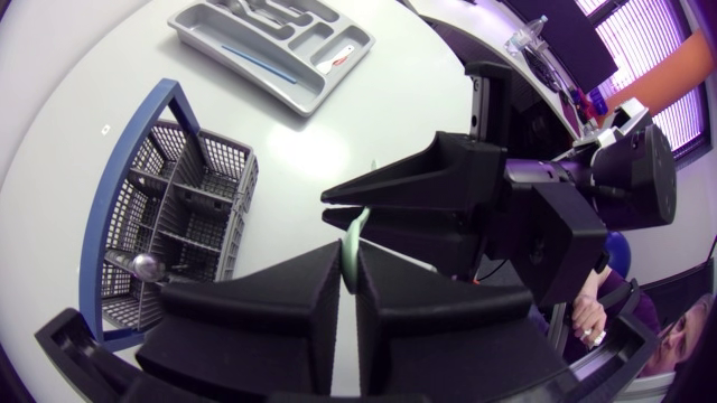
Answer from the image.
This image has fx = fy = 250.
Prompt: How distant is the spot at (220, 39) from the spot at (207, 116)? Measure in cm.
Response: Roughly 19.0 centimeters in a straight line.

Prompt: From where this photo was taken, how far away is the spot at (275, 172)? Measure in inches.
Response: The spot at (275, 172) sits about 14.5 inches away.

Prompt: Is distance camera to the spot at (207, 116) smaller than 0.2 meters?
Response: No.

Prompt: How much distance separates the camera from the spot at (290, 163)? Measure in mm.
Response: 380 millimeters or so.

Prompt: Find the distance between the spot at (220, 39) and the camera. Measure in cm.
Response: 40.3 centimeters.

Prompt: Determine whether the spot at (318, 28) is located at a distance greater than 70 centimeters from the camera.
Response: No.

